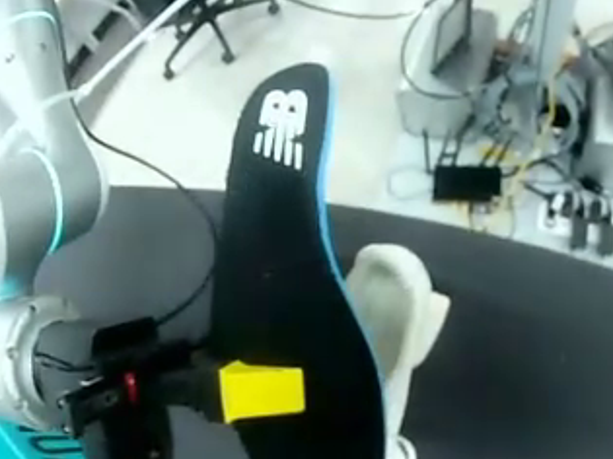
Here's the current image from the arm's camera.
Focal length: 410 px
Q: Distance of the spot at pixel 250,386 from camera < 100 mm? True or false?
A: False.
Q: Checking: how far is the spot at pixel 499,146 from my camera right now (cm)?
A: 111.5 cm.
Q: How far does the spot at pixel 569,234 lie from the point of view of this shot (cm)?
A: 94.6 cm.
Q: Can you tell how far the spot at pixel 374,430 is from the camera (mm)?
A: 173 mm.
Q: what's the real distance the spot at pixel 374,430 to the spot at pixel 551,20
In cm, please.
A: 97.2 cm.
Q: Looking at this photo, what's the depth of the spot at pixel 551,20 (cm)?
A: 75.1 cm.
